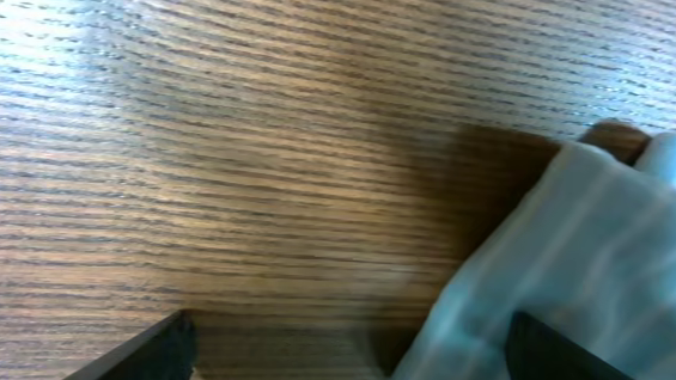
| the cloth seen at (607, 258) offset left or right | 2in to the right |
